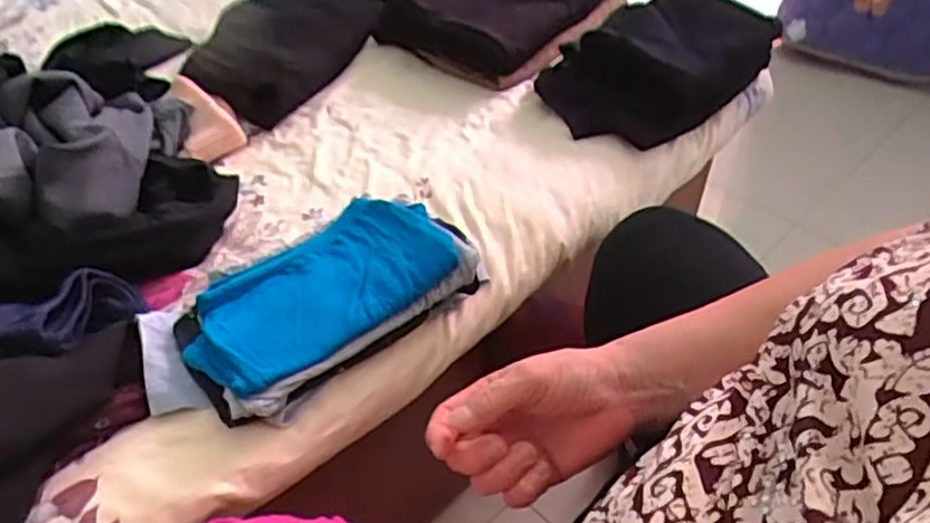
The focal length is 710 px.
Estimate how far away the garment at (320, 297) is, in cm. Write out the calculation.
Endpoints: (190, 368), (438, 224)
True span ≈ 24.4 cm
Span in the image = sqrt((438 - 190)^2 + (368 - 224)^2) = 287 px
Distance = focal length * true span / span in the image = 710 * 24.4 / 287 = 60.4 cm
